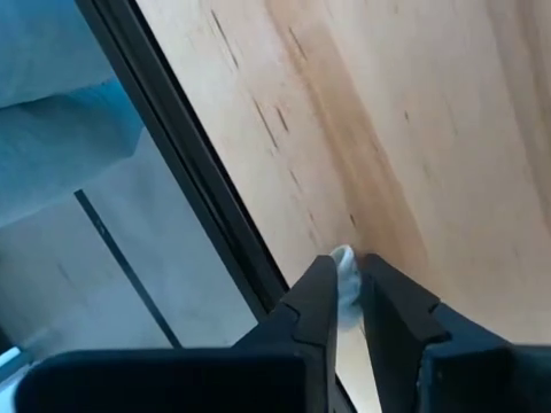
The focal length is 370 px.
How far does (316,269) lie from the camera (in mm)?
93

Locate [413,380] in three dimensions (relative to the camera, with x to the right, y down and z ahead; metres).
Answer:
(0.023, 0.030, 0.061)

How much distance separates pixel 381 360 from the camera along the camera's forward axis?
8.0cm

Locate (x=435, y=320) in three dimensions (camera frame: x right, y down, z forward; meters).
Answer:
(0.029, 0.020, 0.064)

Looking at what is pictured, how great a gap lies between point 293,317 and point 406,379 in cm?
2.3

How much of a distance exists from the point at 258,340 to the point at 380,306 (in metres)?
0.032

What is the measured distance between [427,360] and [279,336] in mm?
24

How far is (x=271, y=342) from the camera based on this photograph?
6.0 cm

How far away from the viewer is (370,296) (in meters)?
0.087

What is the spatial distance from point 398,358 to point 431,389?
0.015 meters

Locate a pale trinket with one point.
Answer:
[342, 258]

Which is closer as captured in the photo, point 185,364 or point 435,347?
point 185,364

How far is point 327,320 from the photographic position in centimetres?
6.7

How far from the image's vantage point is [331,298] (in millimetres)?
76

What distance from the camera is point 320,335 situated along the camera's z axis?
0.061 m

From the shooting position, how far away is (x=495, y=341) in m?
0.056
